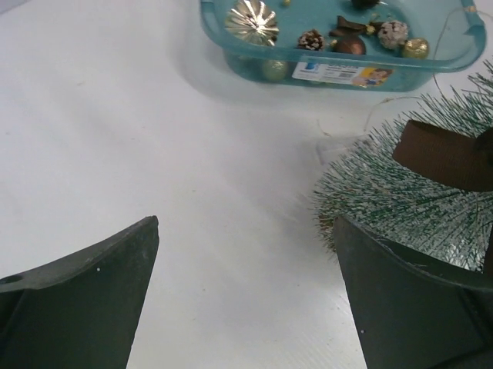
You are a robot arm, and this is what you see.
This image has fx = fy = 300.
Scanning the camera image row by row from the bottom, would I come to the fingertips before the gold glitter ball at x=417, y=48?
yes
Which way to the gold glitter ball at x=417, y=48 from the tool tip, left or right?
right
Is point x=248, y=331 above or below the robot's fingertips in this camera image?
below
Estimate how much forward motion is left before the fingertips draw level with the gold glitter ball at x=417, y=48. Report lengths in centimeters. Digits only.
35.5
